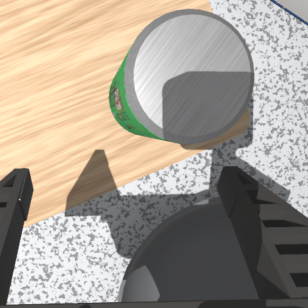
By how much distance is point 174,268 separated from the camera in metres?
0.29

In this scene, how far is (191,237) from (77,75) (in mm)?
175

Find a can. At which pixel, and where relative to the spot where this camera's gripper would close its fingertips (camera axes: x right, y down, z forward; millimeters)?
[183,79], offset (27, -47, 12)

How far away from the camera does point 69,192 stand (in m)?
0.27

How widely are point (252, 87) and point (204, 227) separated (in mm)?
160

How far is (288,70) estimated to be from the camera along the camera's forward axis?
11.71 inches

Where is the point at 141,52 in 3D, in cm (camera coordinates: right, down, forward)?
(-0.6, -4.8, 14.7)

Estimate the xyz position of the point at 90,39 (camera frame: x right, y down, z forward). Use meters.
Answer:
(-0.054, -0.097, 0.257)

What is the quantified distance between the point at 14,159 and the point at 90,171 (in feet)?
0.22

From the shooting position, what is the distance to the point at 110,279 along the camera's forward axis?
11.06 inches

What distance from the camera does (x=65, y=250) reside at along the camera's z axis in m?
0.27

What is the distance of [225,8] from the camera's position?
28.0cm

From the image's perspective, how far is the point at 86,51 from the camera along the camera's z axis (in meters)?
0.26

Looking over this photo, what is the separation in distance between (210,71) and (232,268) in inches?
8.31

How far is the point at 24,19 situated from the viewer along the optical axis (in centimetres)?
24.4

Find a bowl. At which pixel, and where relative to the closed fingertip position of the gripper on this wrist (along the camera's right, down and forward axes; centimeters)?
(189,260), offset (4.5, 8.6, 15.0)
